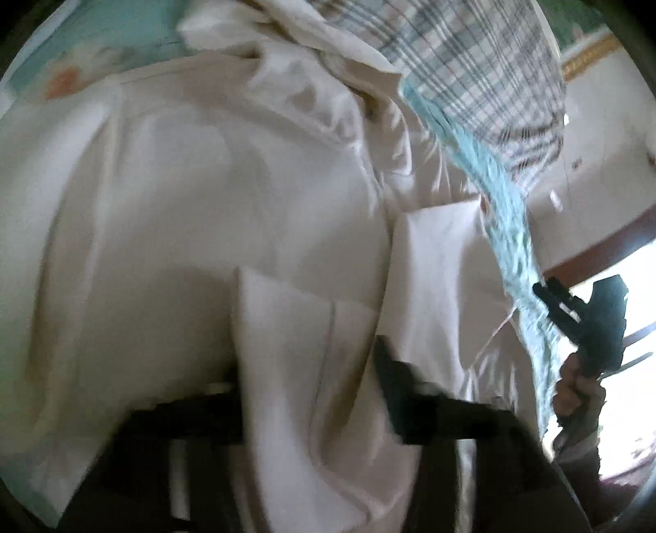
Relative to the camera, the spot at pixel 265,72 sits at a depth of 167 mm.
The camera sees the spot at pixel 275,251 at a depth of 133 mm.
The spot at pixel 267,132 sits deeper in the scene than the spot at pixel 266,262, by 28 mm.
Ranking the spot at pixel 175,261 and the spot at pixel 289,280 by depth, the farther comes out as the spot at pixel 289,280.
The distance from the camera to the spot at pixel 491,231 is 369 mm.
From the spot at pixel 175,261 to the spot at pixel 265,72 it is 187 mm.
